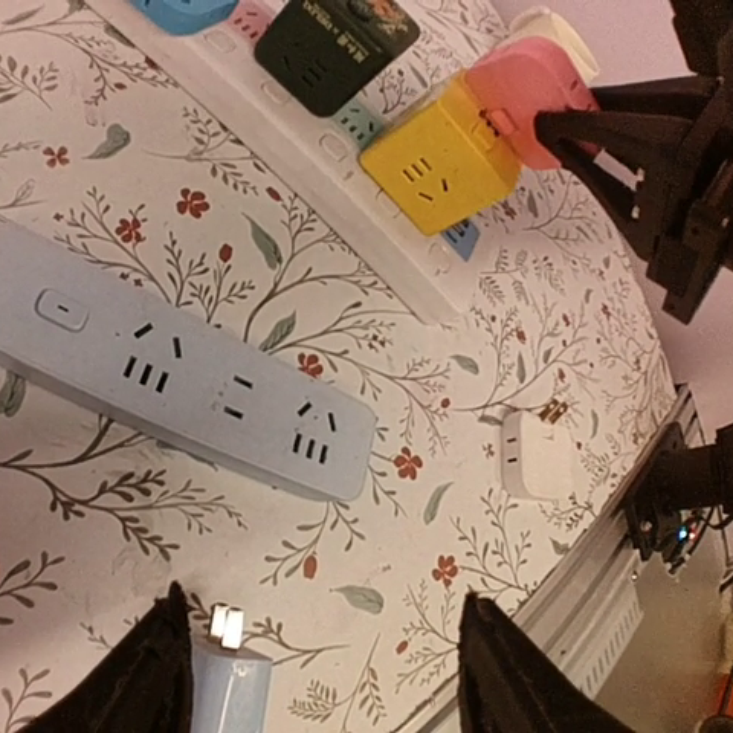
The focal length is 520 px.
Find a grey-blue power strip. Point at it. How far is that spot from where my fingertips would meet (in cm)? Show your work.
Where the fingertips would meet: at (325, 622), depth: about 9.4 cm
Grey-blue power strip: at (159, 368), depth: about 17.5 cm
Ahead = object depth - fingertip depth = 17.5 - 9.4 = 8.1 cm
Right of the fingertips: about -5.7 cm
Down from the fingertips: about -4.9 cm
Total distance = sqrt(ahead^2 + right^2 + down^2) = sqrt(8.1^2 + (-5.7)^2 + (-4.9)^2) = 11.1 cm
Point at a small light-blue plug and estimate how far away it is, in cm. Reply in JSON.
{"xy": [229, 680], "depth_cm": 14.3}
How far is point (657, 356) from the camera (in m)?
0.531
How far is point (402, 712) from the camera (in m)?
0.219
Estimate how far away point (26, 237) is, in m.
0.159
